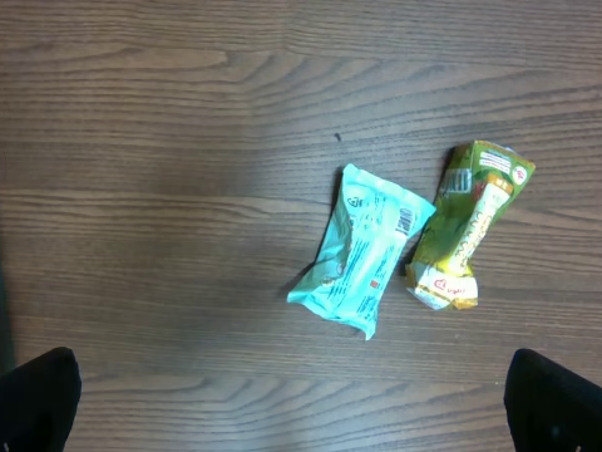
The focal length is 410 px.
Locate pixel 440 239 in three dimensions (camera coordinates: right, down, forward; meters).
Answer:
(0.111, 0.010, 0.327)

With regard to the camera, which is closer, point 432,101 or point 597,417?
point 597,417

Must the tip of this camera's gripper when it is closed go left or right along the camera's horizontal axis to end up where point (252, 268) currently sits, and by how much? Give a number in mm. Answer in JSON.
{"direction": "left", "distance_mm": 38}

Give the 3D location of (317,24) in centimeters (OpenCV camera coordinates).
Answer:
(1.4, -17.0, 34.4)

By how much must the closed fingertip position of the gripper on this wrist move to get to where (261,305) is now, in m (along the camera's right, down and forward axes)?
(-0.031, 0.036, 0.263)

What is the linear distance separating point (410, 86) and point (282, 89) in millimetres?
110

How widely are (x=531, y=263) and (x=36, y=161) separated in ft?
1.45

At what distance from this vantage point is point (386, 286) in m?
0.36

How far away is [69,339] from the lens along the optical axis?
1.152ft

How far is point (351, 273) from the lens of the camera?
0.33 m

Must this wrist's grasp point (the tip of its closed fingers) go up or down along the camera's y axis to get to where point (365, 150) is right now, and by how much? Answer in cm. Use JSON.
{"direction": "up", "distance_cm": 9.9}

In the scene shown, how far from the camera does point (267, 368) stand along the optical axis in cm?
36.2

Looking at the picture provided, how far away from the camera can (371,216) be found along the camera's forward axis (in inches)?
12.92

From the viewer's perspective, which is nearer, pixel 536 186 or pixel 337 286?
pixel 337 286

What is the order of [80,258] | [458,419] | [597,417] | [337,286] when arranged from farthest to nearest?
[458,419] > [80,258] > [337,286] > [597,417]

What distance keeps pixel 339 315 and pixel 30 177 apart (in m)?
0.29

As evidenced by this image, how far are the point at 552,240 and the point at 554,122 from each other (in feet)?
0.34

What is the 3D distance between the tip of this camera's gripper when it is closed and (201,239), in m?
0.27

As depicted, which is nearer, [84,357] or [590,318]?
[84,357]

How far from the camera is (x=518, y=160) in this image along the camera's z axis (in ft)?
1.03

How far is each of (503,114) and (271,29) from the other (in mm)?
213

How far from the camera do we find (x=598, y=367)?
380mm

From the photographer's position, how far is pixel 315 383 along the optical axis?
0.37 meters

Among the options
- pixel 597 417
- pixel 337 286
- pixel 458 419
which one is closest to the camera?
pixel 597 417

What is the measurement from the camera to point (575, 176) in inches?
14.41

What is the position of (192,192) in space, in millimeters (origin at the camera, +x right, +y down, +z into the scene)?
(-94, -29, 348)

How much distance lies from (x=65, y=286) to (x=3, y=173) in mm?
110
